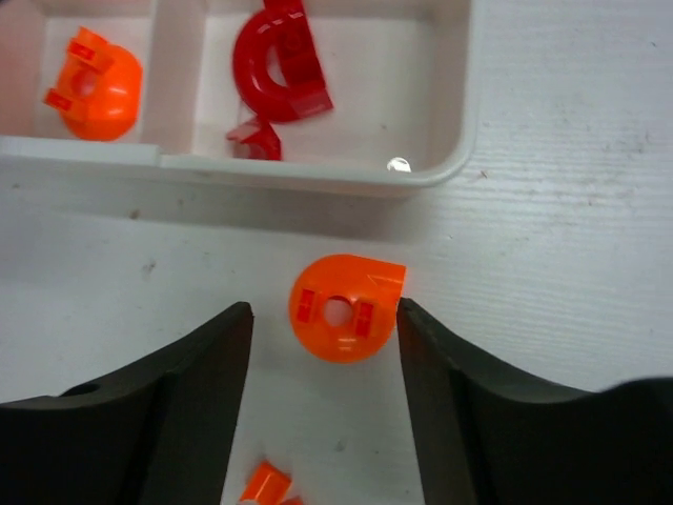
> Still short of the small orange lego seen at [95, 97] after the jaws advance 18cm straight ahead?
No.
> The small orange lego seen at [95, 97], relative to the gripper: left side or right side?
Left.
